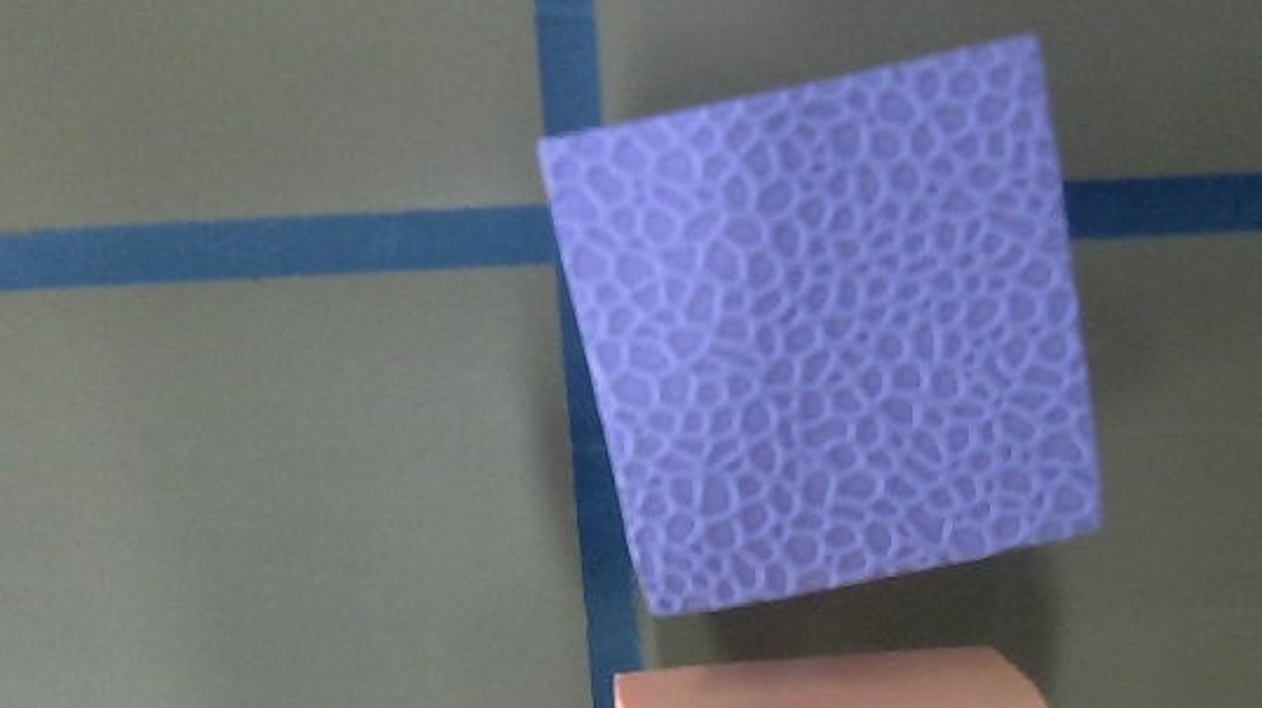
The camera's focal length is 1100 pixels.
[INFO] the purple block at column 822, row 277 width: 2.3 inches
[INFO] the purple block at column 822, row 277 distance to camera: 5.1 inches
